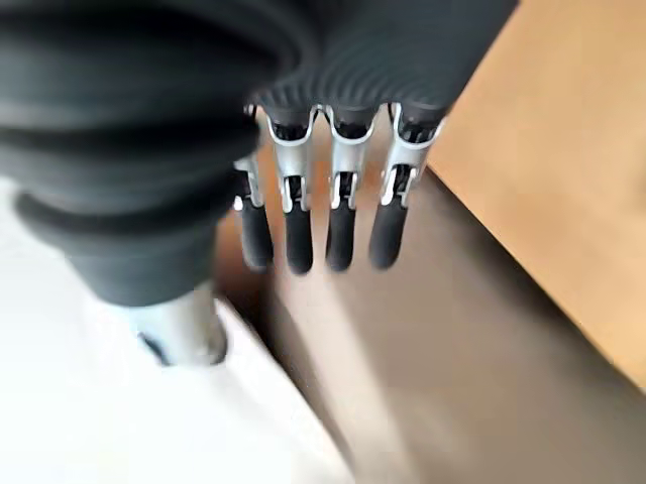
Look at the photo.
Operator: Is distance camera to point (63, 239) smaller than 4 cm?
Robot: No.
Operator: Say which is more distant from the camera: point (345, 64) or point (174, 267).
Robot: Point (174, 267).
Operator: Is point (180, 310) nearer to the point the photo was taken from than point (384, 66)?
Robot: No.
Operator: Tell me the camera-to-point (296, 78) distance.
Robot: 6.6 cm.
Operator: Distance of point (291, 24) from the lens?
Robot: 5.2 cm.
